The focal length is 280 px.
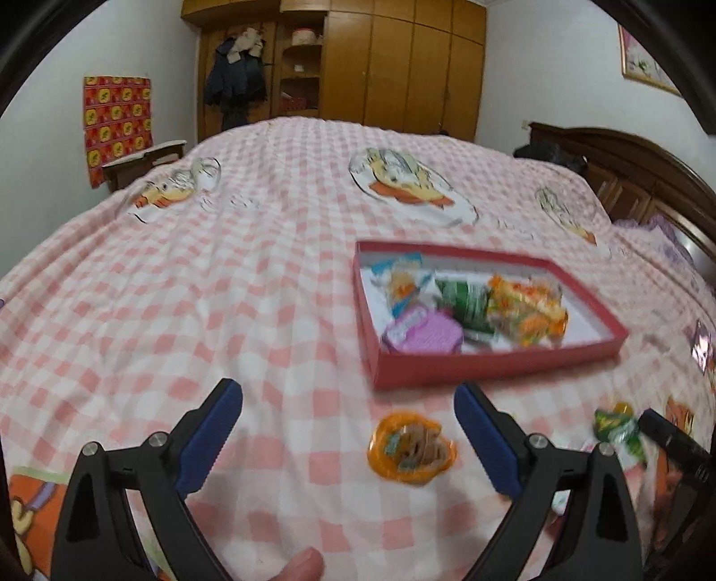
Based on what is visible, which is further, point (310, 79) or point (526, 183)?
point (310, 79)

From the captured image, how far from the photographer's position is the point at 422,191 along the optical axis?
20.00 inches

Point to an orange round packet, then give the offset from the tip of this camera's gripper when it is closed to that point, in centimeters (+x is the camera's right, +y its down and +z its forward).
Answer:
[411, 447], offset (3.2, 3.4, -1.3)

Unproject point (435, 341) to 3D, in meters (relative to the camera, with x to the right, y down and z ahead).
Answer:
(0.060, 0.024, 0.178)

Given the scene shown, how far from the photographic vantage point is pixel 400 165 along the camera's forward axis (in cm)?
57.9

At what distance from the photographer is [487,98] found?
74.24 inches

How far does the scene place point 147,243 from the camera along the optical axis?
0.932 feet

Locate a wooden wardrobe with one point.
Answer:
(381, 66)

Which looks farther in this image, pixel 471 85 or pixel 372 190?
pixel 471 85

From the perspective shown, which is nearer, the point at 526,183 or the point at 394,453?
the point at 394,453

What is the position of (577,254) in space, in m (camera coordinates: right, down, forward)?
(0.498, -0.111, 0.427)

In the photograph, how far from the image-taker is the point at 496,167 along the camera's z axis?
65.2cm

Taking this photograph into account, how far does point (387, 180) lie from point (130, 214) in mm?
503

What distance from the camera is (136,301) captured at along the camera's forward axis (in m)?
0.199

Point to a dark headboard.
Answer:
[635,174]

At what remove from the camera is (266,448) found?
118mm

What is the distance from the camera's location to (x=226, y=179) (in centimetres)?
48.7

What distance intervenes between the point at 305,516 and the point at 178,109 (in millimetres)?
3205

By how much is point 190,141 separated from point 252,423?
11.071 ft

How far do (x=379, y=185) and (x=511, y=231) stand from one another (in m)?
0.276

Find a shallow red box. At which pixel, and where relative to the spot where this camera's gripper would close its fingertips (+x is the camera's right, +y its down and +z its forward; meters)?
[485,370], offset (0.090, 0.008, 0.028)
